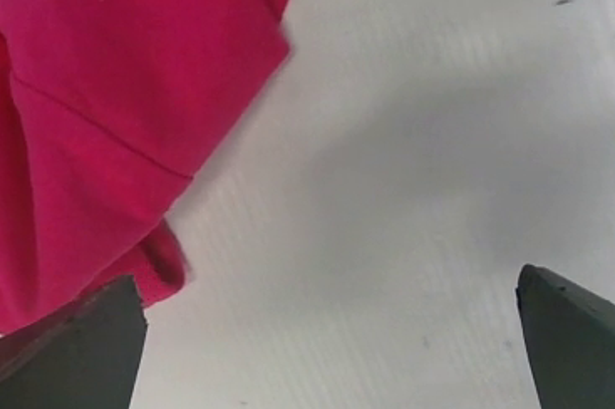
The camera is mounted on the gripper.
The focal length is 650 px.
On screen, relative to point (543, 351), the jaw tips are higher.
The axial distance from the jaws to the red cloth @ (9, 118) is 8 cm.
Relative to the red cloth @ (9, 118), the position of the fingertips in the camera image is lower.
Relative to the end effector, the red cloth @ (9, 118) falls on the left.
